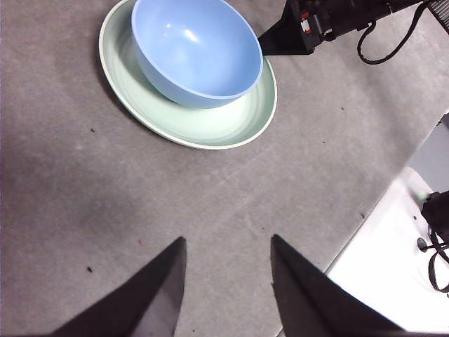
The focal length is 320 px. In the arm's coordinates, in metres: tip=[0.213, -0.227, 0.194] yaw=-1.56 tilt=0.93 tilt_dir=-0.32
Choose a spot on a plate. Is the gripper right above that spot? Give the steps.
Plate: at (211, 123)
Where the gripper would land: (146, 299)
Offset right in the picture: about 0.047 m
Offset up in the picture: about 0.185 m
Picture right, in the arm's axes = (cos(yaw), sin(yaw)) = (cos(-1.56), sin(-1.56)) = (0.011, -1.000)
Picture up, in the arm's axes = (-sin(yaw), cos(yaw)) = (1.000, 0.011)
Move = offset right * picture right + offset up * picture up = 0.047 * (0.011, -1.000) + 0.185 * (1.000, 0.011) = (0.186, -0.045) m
Goal = tip + move = (0.213, -0.227) + (0.186, -0.045) = (0.399, -0.272) m
Length of the move = sqrt(0.186^2 + (-0.045)^2) = 0.191 m
Lined up (within 0.02 m)? 0.191 >= 0.02, so no
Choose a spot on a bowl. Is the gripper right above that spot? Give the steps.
Bowl: at (197, 51)
Where the gripper would land: (146, 299)
Offset right in the picture: about 0.022 m
Offset up in the picture: about 0.276 m
Picture right, in the arm's axes = (cos(yaw), sin(yaw)) = (cos(-1.56), sin(-1.56)) = (0.011, -1.000)
Picture up, in the arm's axes = (-sin(yaw), cos(yaw)) = (1.000, 0.011)
Move = offset right * picture right + offset up * picture up = 0.022 * (0.011, -1.000) + 0.276 * (1.000, 0.011) = (0.276, -0.019) m
Goal = tip + move = (0.213, -0.227) + (0.276, -0.019) = (0.489, -0.246) m
Length of the move = sqrt(0.276^2 + (-0.019)^2) = 0.277 m
Lined up (within 0.02 m)? 0.277 >= 0.02, so no
